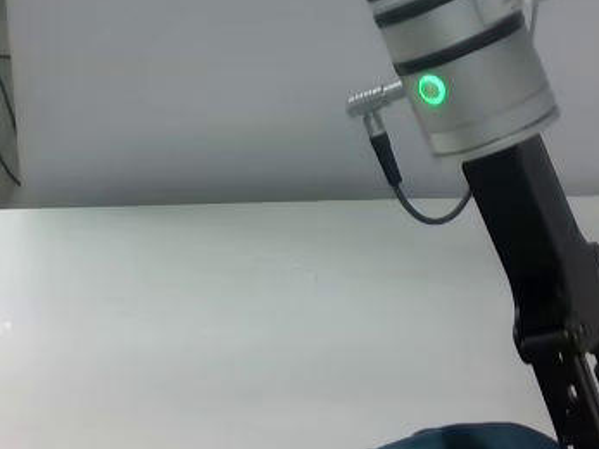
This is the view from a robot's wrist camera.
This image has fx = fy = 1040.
**Question:** Can you tell me which is farther away, the point at (258, 149) or the point at (351, 315)?
[A] the point at (351, 315)
[B] the point at (258, 149)
**Answer:** [B]

**Question:** Tell me whether the point at (99, 135) is closer to the camera than the point at (116, 398).
[A] No
[B] Yes
**Answer:** [A]

**Question:** Judging by depth only, is the point at (57, 391) nearer to the viewer than the point at (63, 109)?
[A] No
[B] Yes
**Answer:** [B]

**Question:** what depth is the point at (535, 297) at
[A] 47.8 centimeters
[B] 104.5 centimeters
**Answer:** [A]

**Question:** How far is it from the point at (57, 391) over to the point at (99, 135)?
[A] 26.7 centimeters
[B] 42.9 centimeters
[C] 68.8 centimeters
[D] 110.4 centimeters
**Answer:** [A]

**Question:** How far is the point at (351, 315) from the point at (116, 398)?
[A] 16.3 centimeters
[B] 9.0 centimeters
**Answer:** [A]

**Question:** The point at (63, 109) and the point at (258, 149): distance?
[A] 5.4 centimeters
[B] 26.0 centimeters
[C] 15.3 centimeters
[D] 9.1 centimeters
**Answer:** [C]

